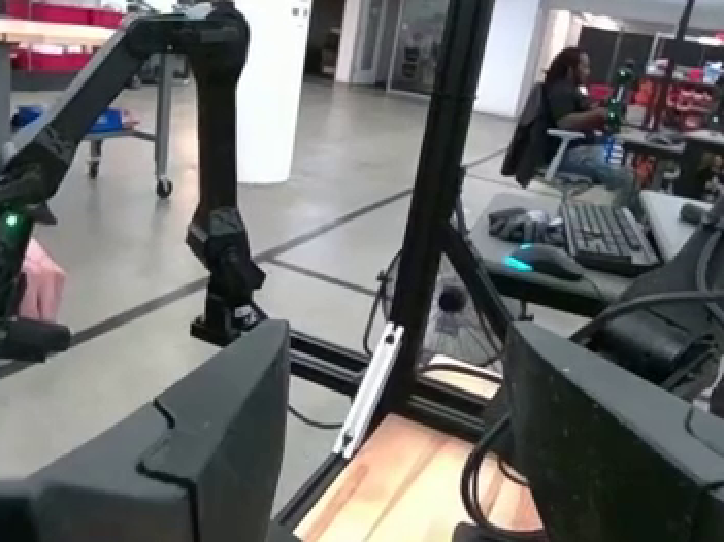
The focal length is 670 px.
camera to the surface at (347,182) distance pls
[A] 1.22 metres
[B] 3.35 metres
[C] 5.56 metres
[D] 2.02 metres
C
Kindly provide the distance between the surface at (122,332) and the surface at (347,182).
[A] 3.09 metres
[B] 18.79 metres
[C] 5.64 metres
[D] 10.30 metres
A
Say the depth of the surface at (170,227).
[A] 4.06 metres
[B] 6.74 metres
A
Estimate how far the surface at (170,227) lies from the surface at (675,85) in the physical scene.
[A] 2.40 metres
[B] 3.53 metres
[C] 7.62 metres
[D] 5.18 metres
B
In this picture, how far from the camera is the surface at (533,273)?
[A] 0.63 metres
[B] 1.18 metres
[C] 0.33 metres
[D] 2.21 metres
B
